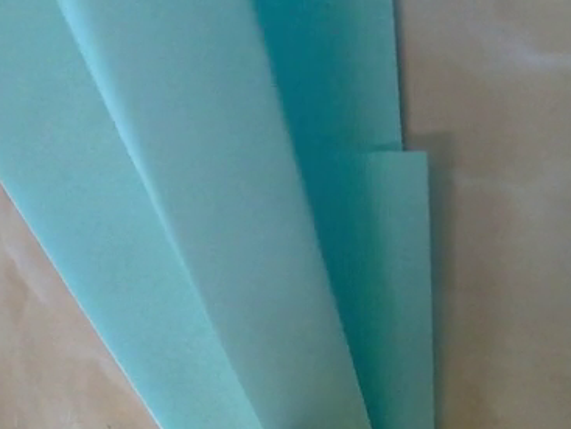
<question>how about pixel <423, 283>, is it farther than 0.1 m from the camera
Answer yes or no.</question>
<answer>no</answer>
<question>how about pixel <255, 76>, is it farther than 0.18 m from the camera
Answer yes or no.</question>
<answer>no</answer>
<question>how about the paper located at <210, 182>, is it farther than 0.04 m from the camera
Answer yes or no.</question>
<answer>yes</answer>
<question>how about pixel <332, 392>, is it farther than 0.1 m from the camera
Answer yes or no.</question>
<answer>no</answer>
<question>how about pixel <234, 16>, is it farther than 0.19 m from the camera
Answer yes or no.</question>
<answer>no</answer>
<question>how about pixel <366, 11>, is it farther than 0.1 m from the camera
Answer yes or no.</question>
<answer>no</answer>
